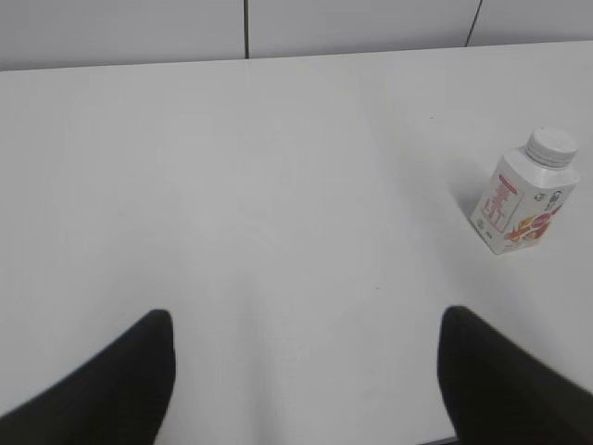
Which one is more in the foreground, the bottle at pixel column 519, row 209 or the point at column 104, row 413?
point at column 104, row 413
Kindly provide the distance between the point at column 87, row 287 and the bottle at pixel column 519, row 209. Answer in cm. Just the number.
38.6
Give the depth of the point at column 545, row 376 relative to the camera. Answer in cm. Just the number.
8.4
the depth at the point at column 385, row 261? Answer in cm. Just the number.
43.5
